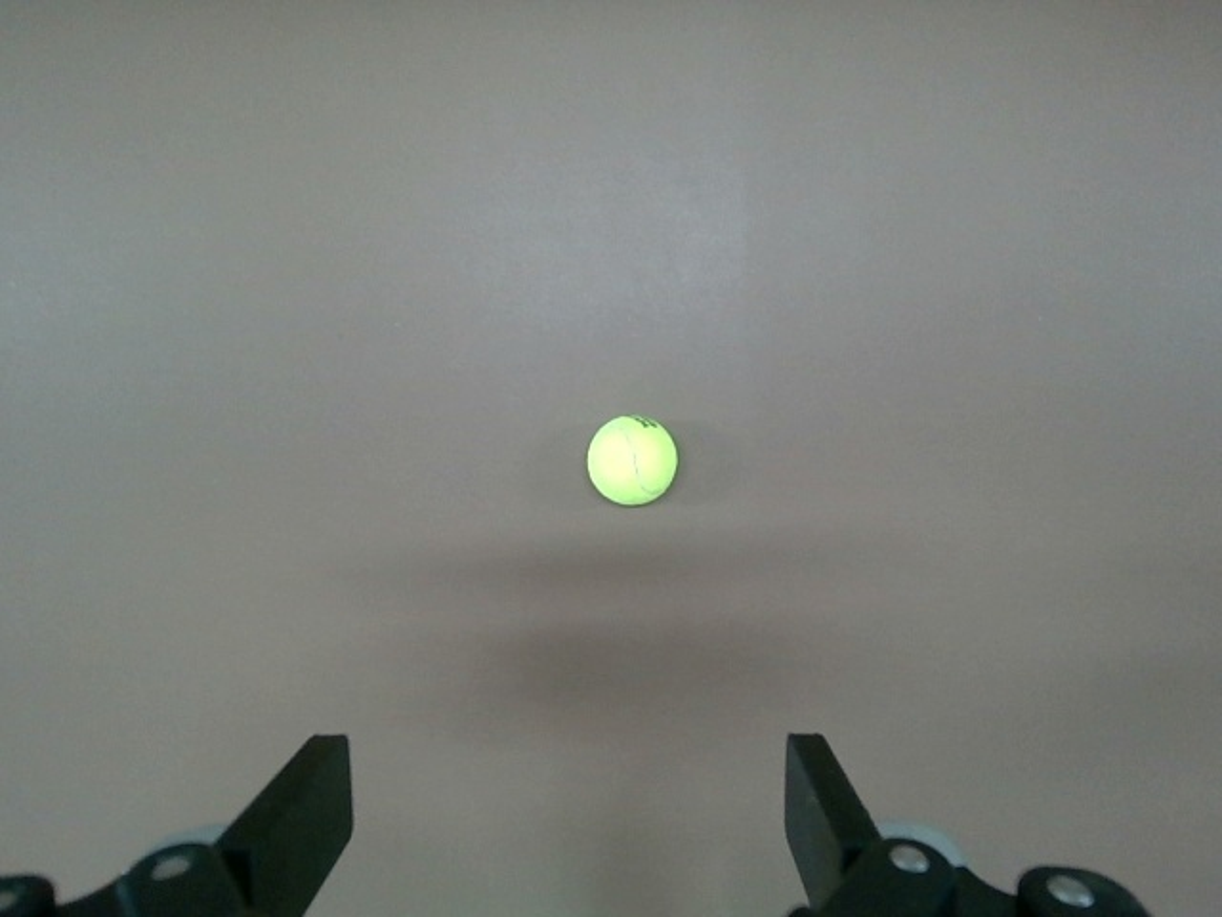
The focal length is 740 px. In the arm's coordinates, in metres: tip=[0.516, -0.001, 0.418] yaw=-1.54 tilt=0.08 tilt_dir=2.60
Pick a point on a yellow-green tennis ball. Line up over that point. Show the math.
Yellow-green tennis ball: at (634, 457)
Spot straight below the gripper: (625, 473)
Error right in the image ≈ 0.006 m
Error up in the image ≈ 0.012 m
Image right, in the arm's axes = (cos(yaw), sin(yaw)) = (cos(-1.54), sin(-1.54)) = (0.031, -1.000)
Image up, in the arm's axes = (-sin(yaw), cos(yaw)) = (1.000, 0.031)
Move = error right × image right + error up × image up = 0.006 × (0.031, -1.000) + 0.012 × (1.000, 0.031) = (0.012, -0.006) m
New position = tip + move = (0.516, -0.001) + (0.012, -0.006) = (0.528, -0.007) m
Length of the move = √(0.012² + (-0.006)²) = 0.013 m
Lined up already (within 0.02 m)? 0.013 < 0.02, so yes
